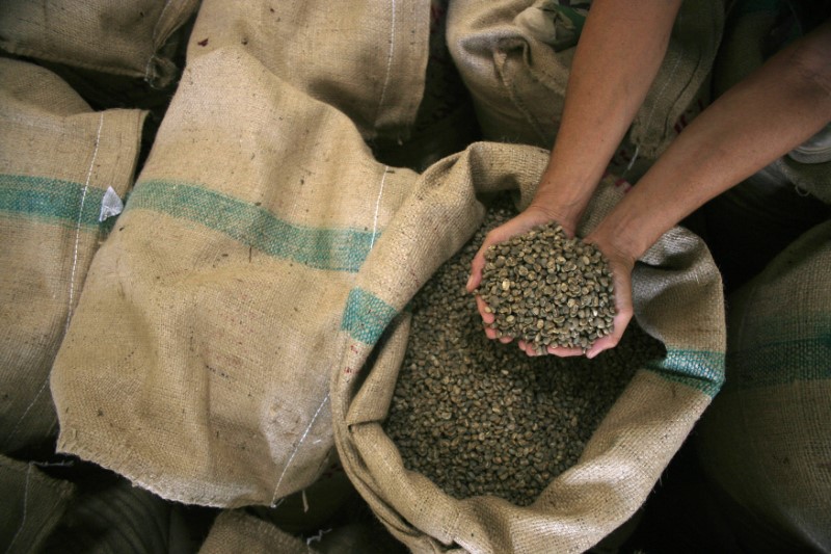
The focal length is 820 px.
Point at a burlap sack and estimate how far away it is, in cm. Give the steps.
Position in the image: (621, 432)
Endpoints: (338, 336), (702, 407)
Size in the image = sqrt((702 - 338)^2 + (407 - 336)^2) = 371 px
Actual size ≈ 47.0 cm
Depth = focal length * actual size / size in the image = 820 * 47.0 / 371 = 103.9 cm
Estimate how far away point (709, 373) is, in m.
1.03
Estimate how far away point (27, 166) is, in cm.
114.0
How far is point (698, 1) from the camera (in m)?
1.18
